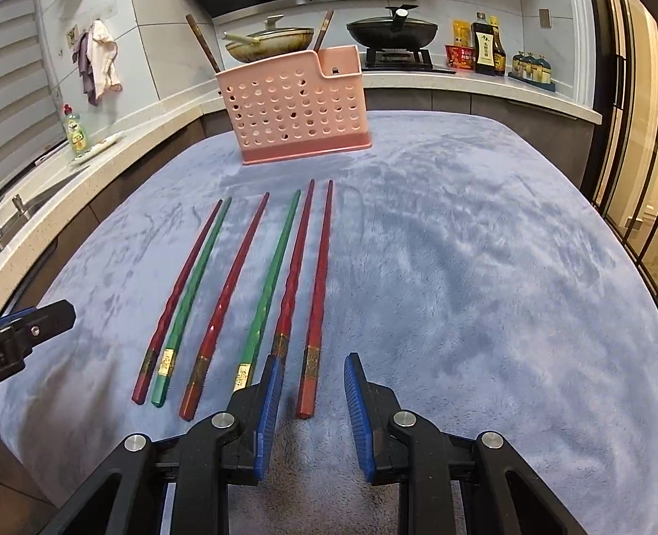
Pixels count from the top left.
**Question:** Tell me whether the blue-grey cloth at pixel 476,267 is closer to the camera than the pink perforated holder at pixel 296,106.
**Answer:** yes

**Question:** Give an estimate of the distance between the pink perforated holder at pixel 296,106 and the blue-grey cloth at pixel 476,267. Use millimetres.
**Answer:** 289 millimetres

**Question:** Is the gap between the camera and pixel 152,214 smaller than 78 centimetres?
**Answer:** yes

